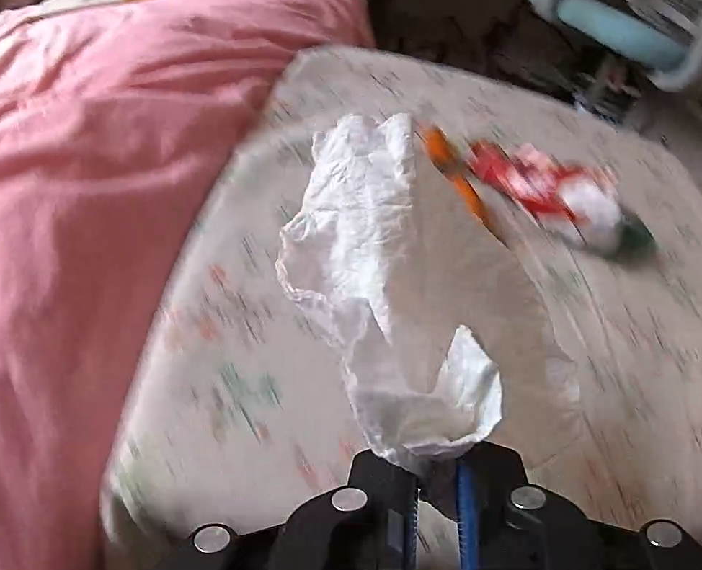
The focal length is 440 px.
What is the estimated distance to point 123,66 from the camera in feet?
0.99

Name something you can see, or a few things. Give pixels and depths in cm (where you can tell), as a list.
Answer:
- crumpled white tissue (372, 264): 9.8 cm
- pink duvet (14, 177)

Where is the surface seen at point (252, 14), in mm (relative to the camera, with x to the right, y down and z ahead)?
(-123, -301, 425)

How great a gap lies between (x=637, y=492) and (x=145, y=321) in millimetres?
265

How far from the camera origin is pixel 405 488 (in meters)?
0.08

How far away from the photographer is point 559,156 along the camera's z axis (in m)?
0.40

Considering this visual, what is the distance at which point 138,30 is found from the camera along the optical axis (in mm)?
341

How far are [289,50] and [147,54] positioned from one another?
15.8 centimetres

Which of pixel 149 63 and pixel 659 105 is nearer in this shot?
pixel 149 63

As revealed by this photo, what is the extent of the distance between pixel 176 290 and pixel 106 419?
7.5cm

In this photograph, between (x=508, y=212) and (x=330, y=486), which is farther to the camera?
(x=508, y=212)

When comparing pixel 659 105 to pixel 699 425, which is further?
pixel 659 105

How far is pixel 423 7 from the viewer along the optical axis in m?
1.36

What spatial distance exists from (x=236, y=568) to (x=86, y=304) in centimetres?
18.2

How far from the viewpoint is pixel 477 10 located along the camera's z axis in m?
1.31

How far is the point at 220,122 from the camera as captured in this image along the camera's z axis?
0.31 m

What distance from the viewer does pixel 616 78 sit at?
1.24 metres

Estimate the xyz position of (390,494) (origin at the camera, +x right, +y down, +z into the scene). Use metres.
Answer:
(0.007, 0.041, 0.080)
